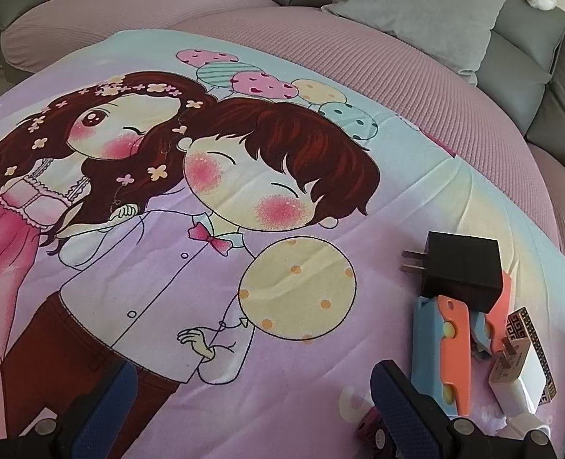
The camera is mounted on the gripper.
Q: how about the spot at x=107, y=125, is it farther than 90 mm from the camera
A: yes
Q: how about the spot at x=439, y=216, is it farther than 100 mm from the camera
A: yes
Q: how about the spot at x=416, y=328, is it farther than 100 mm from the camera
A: yes
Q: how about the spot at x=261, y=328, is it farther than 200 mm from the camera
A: no
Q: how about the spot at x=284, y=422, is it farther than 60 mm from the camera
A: yes
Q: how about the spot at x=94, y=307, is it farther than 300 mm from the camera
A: no
